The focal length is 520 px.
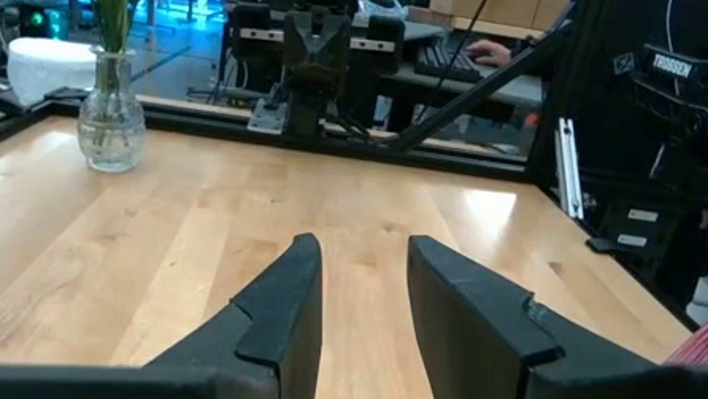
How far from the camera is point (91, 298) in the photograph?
356 mm

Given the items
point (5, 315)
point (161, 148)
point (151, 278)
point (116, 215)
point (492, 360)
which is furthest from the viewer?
point (161, 148)

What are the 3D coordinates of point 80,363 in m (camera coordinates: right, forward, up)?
(-0.165, 0.300, -0.098)

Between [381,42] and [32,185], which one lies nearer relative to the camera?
[32,185]

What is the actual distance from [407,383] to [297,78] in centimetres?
48.8

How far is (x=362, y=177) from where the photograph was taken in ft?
2.293

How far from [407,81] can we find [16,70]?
2.159 m

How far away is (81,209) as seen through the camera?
0.465 m

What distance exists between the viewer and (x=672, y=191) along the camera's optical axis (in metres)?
0.823

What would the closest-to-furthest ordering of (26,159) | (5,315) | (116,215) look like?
(5,315) → (116,215) → (26,159)

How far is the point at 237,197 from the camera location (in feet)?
1.843

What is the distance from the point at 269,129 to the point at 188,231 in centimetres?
32.0

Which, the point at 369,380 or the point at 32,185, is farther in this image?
the point at 32,185

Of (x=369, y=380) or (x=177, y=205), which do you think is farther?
(x=177, y=205)

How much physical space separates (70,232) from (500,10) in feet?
8.216

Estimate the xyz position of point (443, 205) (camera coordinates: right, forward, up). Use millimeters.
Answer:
(112, 660, -7)

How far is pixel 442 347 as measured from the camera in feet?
0.282

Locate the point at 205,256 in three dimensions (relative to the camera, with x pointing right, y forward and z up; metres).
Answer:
(-0.127, 0.432, -0.048)

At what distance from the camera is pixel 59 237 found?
1.362ft

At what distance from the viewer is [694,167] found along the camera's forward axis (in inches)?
32.15

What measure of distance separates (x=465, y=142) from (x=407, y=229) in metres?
0.376

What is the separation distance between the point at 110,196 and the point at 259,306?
48.7 centimetres

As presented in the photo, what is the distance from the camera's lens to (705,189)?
82.3cm
